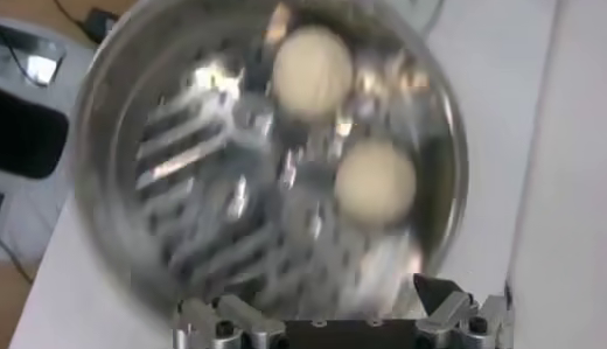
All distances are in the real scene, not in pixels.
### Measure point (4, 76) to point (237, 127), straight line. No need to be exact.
About 95 centimetres.

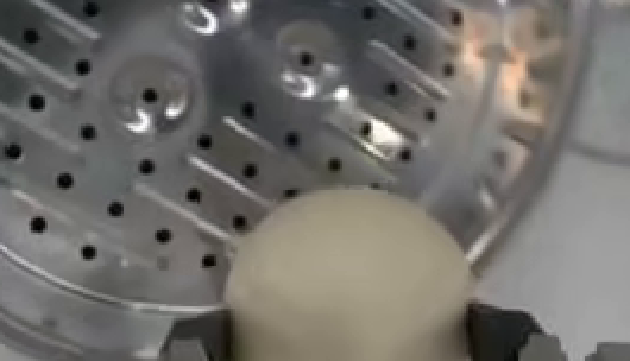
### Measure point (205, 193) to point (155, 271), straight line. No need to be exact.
About 4 centimetres.

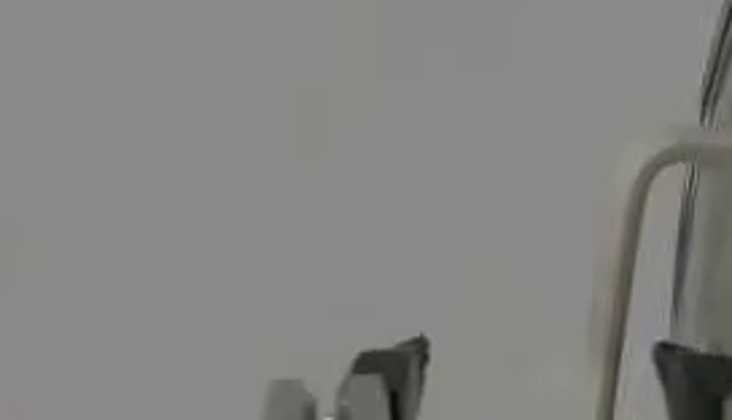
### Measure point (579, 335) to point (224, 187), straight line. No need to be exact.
About 25 centimetres.

